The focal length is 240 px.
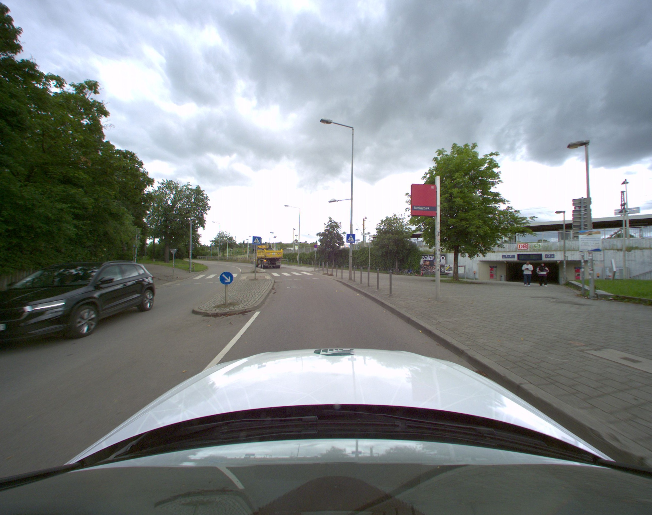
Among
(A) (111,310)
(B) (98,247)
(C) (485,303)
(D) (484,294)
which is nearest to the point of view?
(A) (111,310)

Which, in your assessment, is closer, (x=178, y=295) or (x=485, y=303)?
(x=485, y=303)

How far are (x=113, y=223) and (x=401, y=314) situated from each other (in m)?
16.8

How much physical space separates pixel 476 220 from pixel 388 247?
65.4 feet

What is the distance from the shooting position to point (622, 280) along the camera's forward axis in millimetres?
11771

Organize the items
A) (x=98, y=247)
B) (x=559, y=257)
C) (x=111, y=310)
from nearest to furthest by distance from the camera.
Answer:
(x=111, y=310), (x=98, y=247), (x=559, y=257)

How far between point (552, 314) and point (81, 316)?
10.7 metres

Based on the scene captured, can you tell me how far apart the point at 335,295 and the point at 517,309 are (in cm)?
593

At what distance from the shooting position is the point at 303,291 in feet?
37.4

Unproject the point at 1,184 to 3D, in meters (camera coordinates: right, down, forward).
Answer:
(-9.47, -2.04, 7.02)

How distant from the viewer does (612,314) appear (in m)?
6.01

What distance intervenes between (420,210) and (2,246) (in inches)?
546

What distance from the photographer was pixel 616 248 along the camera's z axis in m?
23.7

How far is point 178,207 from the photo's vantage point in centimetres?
3955

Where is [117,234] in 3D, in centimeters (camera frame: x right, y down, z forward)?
(-1329, -131, 1521)

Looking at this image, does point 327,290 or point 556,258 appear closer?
point 327,290

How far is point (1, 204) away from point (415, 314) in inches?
495

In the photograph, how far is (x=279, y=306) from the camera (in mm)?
7814

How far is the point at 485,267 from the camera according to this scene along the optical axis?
102 feet

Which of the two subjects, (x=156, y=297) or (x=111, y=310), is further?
(x=156, y=297)

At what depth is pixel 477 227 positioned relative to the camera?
1881 cm

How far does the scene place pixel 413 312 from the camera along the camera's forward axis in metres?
6.22

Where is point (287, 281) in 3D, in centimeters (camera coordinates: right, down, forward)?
(-304, 173, 1708)
